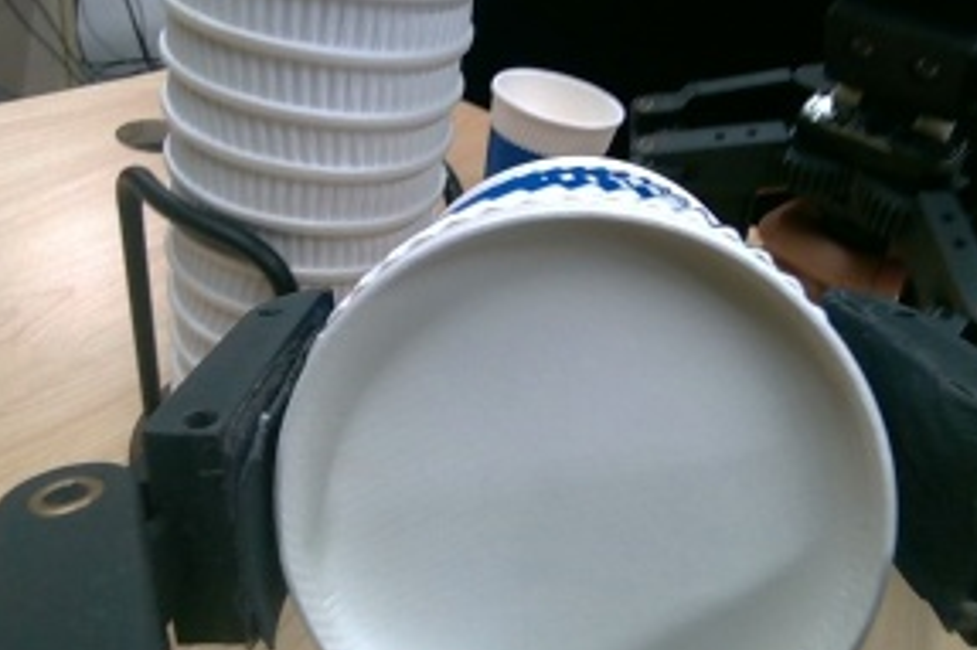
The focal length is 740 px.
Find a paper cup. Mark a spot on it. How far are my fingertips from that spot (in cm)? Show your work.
Where the fingertips would meet: at (561, 345), depth ≈ 11.4 cm
Paper cup: at (590, 508), depth ≈ 8.0 cm
Ahead = object depth - fingertip depth = 8.0 - 11.4 = -3.4 cm
Right of the fingertips ≈ 0.0 cm
Down from the fingertips ≈ 1.6 cm
Total distance = √(ahead² + right² + down²) = √((-3.4)² + 0.0² + 1.6²) = 3.8 cm
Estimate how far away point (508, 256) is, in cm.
7.6
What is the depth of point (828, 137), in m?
0.22
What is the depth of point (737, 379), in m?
0.08
